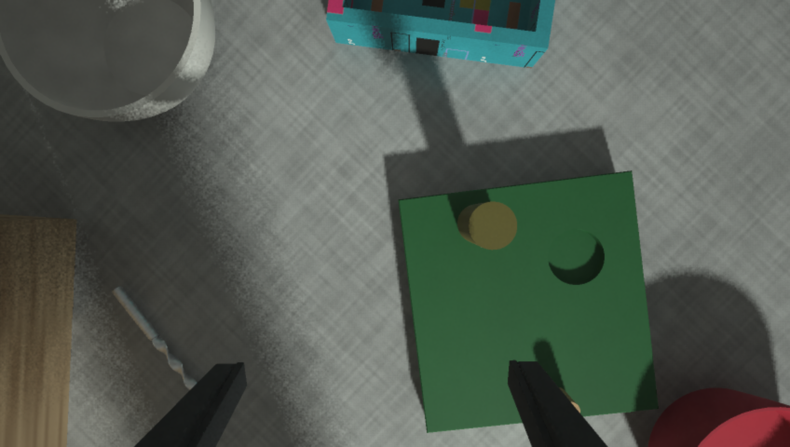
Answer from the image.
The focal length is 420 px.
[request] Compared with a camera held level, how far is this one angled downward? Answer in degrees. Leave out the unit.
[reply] 88
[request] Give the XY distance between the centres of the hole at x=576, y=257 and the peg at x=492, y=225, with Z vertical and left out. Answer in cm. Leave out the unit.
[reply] 4.4
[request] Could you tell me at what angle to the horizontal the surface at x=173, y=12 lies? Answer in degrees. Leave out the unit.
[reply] 0
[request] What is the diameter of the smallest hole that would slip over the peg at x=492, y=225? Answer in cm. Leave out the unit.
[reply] 1.7
